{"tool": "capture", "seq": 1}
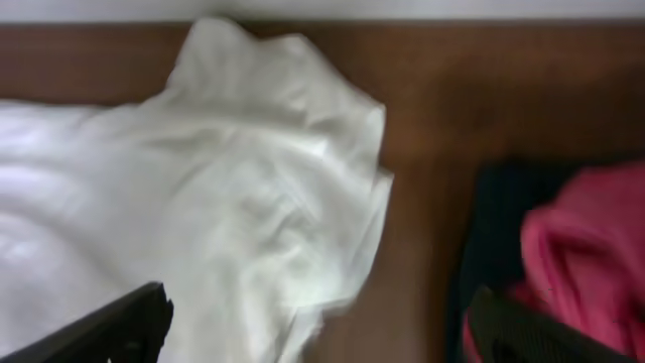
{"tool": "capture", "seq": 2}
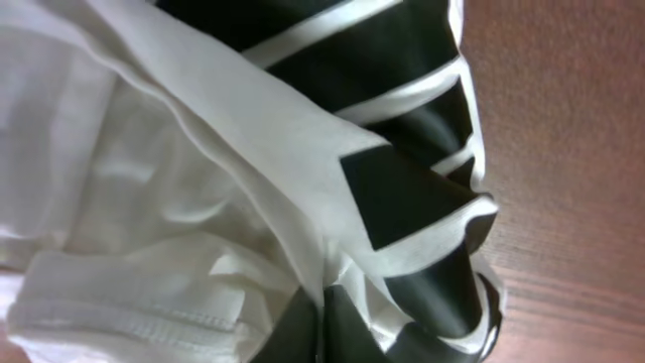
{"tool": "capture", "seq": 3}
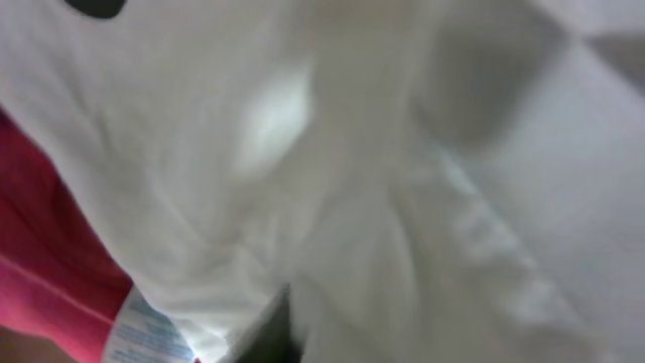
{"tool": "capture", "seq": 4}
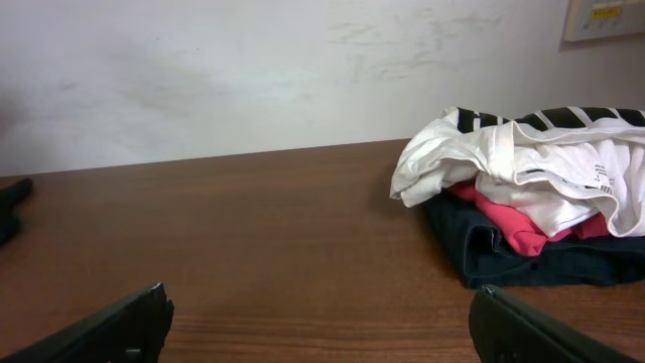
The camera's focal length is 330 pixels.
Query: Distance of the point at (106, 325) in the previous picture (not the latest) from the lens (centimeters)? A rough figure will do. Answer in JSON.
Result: {"estimate_cm": 11}
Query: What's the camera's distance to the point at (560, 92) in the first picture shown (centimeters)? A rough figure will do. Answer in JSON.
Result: {"estimate_cm": 24}
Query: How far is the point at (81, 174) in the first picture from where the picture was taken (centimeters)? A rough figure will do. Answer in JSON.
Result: {"estimate_cm": 31}
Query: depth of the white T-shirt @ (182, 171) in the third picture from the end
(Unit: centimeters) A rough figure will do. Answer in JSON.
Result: {"estimate_cm": 14}
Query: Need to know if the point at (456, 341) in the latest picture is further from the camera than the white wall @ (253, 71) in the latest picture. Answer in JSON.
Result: {"estimate": false}
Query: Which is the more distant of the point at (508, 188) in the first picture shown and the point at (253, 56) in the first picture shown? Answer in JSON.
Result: {"estimate": "point at (253, 56) in the first picture shown"}
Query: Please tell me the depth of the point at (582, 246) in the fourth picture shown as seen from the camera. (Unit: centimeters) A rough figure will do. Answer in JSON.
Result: {"estimate_cm": 28}
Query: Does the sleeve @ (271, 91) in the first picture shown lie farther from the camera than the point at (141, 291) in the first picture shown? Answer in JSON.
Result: {"estimate": true}
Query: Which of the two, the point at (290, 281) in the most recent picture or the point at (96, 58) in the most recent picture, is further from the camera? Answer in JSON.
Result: {"estimate": "point at (96, 58) in the most recent picture"}
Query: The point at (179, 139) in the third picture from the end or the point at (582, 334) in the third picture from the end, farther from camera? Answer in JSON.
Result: {"estimate": "point at (582, 334) in the third picture from the end"}
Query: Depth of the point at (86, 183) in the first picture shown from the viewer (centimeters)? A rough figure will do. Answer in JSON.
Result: {"estimate_cm": 31}
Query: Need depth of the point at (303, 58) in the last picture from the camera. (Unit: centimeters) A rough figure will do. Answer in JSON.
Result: {"estimate_cm": 56}
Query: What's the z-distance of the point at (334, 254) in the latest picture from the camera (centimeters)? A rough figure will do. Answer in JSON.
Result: {"estimate_cm": 37}
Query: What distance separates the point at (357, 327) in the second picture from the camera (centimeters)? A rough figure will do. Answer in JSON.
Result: {"estimate_cm": 7}
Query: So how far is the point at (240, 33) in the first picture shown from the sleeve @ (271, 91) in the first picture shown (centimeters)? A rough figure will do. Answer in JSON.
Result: {"estimate_cm": 6}
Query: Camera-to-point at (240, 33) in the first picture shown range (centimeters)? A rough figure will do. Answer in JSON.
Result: {"estimate_cm": 29}
